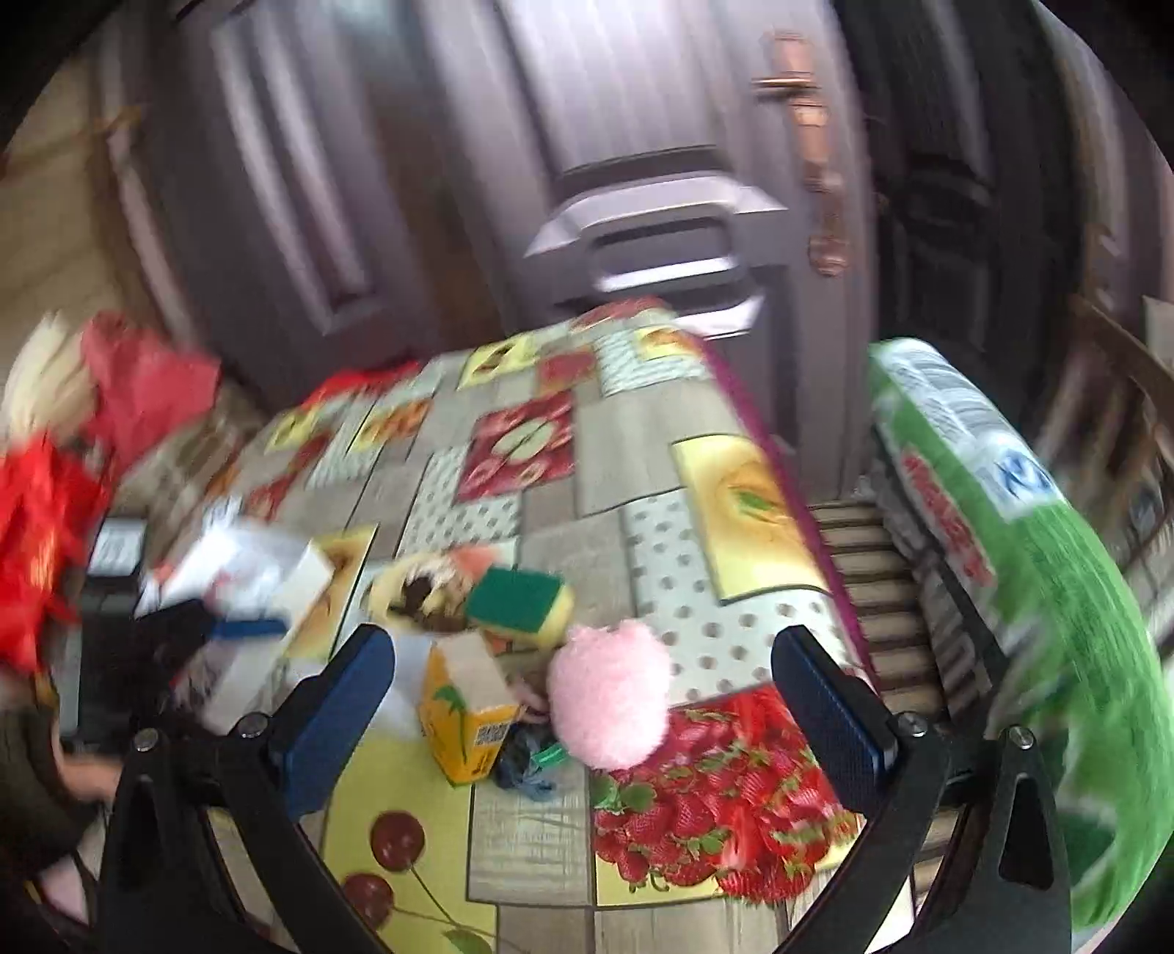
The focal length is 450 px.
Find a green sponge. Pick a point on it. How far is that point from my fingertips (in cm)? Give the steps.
Where the fingertips would meet: pixel (585, 621), depth: about 12.9 cm
Green sponge: pixel (511, 604), depth: about 26.9 cm
Forward = object depth - fingertip depth = 26.9 - 12.9 = 14.0 cm
Right of the fingertips: about -4.4 cm
Down from the fingertips: about 2.9 cm
Distance = sqrt(forward^2 + right^2 + down^2) = sqrt(14.0^2 + (-4.4)^2 + 2.9^2) = 15.0 cm
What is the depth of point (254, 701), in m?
0.273
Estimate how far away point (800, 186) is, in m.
0.662
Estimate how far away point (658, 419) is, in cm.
40.1
